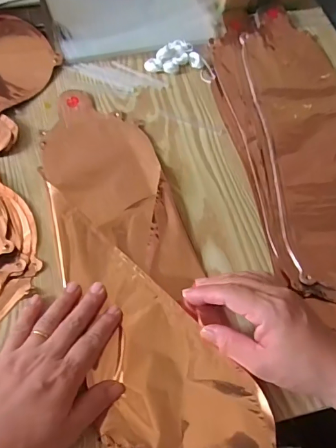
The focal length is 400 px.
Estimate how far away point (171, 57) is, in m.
0.511
